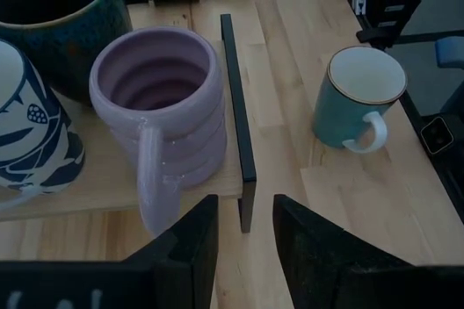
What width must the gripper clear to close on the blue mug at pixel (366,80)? 8.5 cm.
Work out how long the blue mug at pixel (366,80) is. 13.5 cm.
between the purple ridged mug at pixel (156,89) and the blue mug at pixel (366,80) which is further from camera The blue mug.
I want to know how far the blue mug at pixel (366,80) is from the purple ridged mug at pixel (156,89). 26.0 cm.
